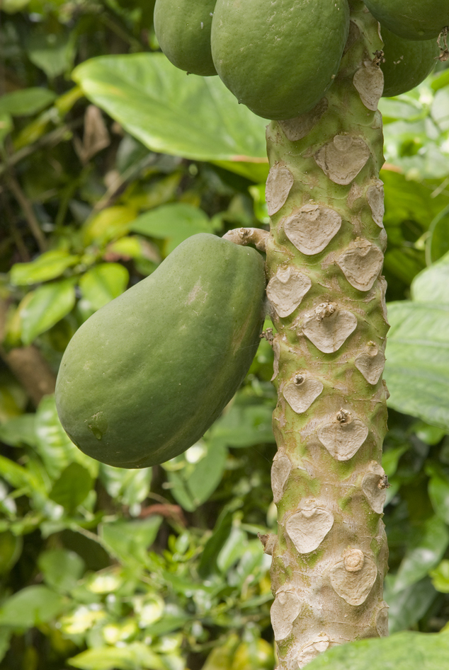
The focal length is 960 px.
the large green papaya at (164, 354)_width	6 in.
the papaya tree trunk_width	4 in.
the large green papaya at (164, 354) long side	9 in.
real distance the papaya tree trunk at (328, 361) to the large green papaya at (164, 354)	6 in.
